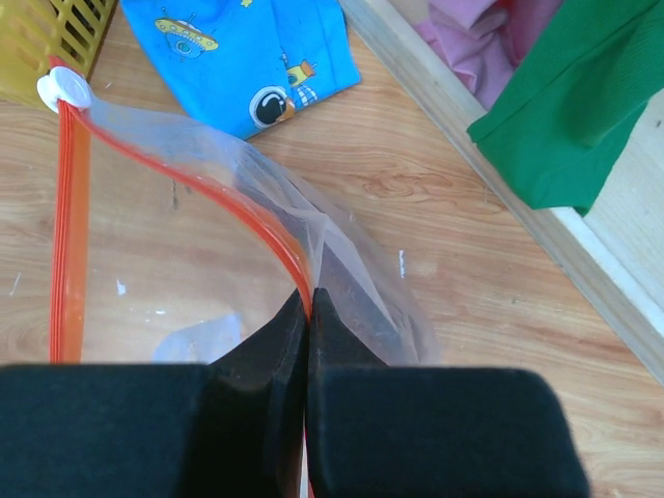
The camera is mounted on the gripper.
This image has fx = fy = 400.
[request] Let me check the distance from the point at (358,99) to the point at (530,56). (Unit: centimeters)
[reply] 20.1 centimeters
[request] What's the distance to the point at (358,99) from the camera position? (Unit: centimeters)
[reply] 38.3 centimeters
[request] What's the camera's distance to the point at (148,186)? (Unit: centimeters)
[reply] 35.9 centimeters
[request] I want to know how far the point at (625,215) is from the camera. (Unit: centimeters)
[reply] 37.2 centimeters
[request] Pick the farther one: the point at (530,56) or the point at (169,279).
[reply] the point at (169,279)
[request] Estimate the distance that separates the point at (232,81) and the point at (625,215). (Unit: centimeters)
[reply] 38.1 centimeters
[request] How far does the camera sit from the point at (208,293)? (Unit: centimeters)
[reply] 36.3 centimeters
